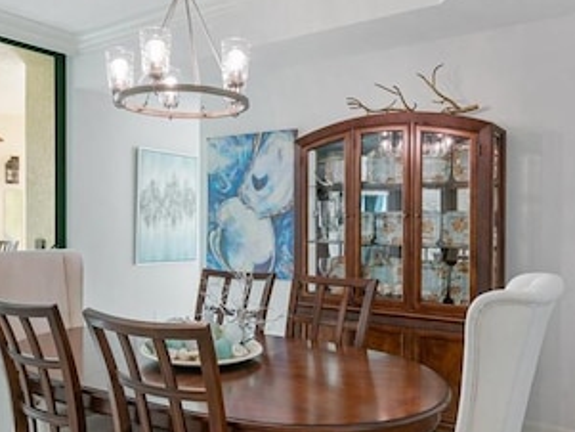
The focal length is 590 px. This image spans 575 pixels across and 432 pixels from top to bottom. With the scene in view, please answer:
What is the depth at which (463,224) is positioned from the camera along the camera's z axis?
133 inches

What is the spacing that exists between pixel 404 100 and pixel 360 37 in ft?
1.60

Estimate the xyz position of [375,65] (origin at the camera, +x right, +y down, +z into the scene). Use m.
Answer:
(0.59, -1.00, 4.02)

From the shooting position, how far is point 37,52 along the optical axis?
4.85 meters

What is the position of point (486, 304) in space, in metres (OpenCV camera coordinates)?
(0.49, 0.22, 1.48)

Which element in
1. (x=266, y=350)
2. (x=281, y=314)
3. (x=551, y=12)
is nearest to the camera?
(x=266, y=350)

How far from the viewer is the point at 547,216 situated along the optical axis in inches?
135

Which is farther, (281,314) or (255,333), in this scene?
(281,314)

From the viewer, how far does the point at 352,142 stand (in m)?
3.66

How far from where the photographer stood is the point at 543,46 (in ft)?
11.3

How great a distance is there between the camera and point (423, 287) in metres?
3.43

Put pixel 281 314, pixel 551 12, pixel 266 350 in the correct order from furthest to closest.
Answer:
pixel 281 314, pixel 551 12, pixel 266 350

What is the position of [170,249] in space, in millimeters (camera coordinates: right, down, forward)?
(-1184, 342, 5949)

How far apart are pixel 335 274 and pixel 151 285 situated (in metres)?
2.53

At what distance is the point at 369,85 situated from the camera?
13.3 ft

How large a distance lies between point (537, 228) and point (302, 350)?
1733 mm

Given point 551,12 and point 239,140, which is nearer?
point 551,12

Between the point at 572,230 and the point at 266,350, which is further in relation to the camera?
the point at 572,230

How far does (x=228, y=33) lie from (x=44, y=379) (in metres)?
2.85

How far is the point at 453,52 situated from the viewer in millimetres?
3715

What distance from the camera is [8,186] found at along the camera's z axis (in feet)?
15.6

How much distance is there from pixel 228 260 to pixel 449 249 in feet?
6.16

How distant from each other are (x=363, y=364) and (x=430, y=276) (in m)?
1.28
